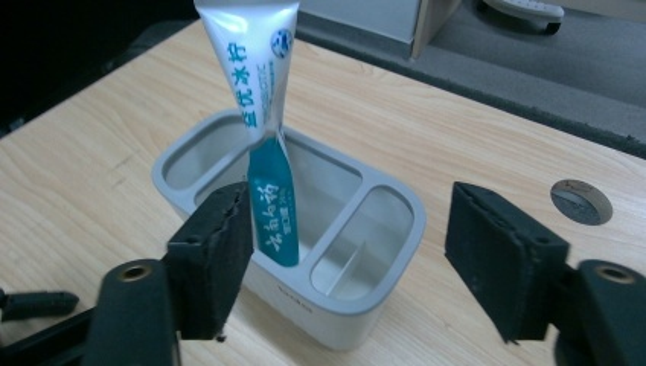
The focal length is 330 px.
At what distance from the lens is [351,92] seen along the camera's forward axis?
0.399 metres

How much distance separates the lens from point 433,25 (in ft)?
4.759

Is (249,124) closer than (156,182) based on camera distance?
Yes

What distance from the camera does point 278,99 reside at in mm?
168

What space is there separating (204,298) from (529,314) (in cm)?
6.8

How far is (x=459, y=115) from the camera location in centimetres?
37.0

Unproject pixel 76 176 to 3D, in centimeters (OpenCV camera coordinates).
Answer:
(-25.0, -0.7, 33.4)

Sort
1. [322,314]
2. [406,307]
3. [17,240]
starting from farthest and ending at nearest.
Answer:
[17,240]
[406,307]
[322,314]

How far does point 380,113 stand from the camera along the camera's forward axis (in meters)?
0.376

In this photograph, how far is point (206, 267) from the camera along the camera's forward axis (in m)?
0.066

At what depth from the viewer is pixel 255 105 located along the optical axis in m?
0.156

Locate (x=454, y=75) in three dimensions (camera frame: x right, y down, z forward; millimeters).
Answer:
(542, -439, 1352)

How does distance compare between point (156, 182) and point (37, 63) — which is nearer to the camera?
point (156, 182)

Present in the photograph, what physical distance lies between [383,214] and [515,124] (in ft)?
0.827

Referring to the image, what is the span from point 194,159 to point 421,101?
0.897ft

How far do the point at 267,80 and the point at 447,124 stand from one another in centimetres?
26.4

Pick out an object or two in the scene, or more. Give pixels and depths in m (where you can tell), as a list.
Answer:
- grey holder (358,295)
- toothpaste tube (262,115): 0.160 m

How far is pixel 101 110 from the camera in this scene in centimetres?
39.4
